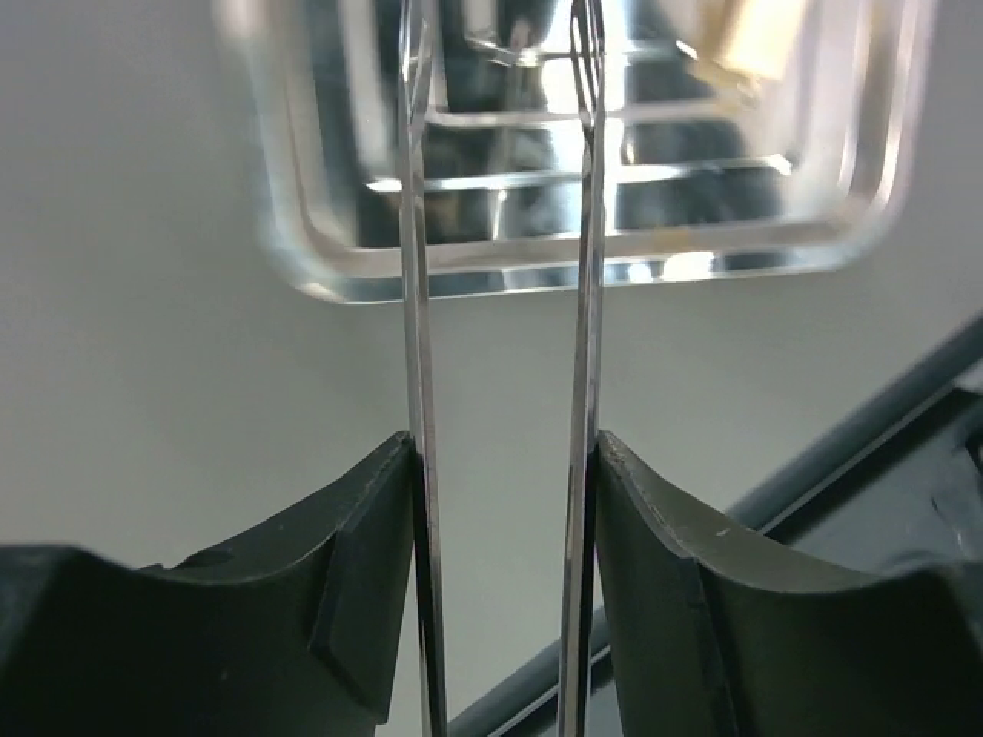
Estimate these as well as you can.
the rectangular polished steel tray near column 725, row 185 lateral side = right
gripper advance to level with the rectangular polished steel tray near column 725, row 185 (millimetres) = 134
